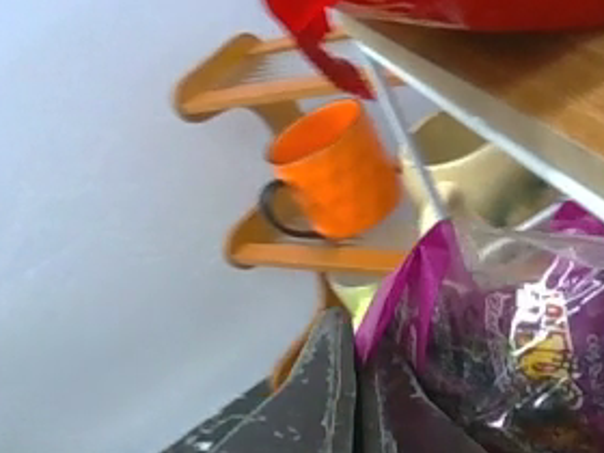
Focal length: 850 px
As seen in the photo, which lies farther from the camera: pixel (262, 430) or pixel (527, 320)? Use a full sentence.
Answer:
Between pixel (262, 430) and pixel (527, 320), the one lying at greater depth is pixel (527, 320).
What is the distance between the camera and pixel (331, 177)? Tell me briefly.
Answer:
The photo places pixel (331, 177) at a depth of 25.7 in.
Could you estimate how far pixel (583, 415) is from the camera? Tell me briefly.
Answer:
Pixel (583, 415) appears at a camera distance of 5.6 in.
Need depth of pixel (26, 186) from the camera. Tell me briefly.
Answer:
Looking through the camera, pixel (26, 186) is about 31.8 in away.
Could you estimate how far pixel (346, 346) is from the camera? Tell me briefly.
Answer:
The range from the camera to pixel (346, 346) is 4.9 in.
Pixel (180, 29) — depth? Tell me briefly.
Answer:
Pixel (180, 29) lies at roughly 31.7 in from the camera.
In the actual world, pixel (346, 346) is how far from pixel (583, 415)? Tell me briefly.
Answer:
From pixel (346, 346) to pixel (583, 415) it is 1.9 in.
